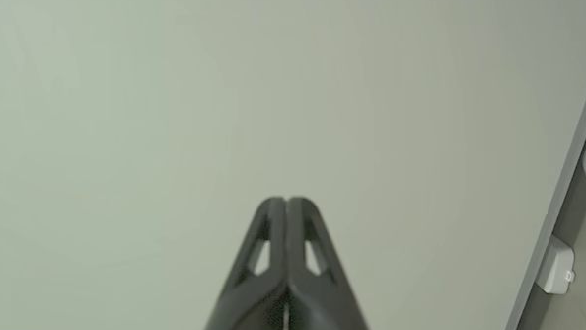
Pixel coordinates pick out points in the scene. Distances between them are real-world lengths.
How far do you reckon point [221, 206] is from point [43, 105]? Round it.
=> 32 cm
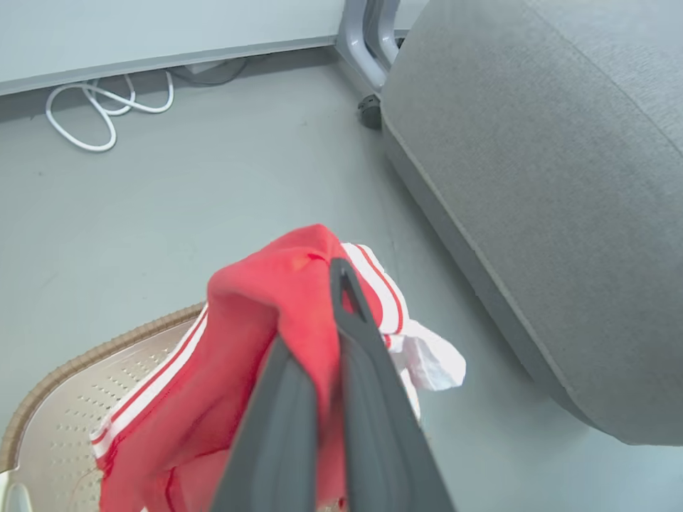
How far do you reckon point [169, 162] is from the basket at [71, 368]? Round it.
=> 38 cm
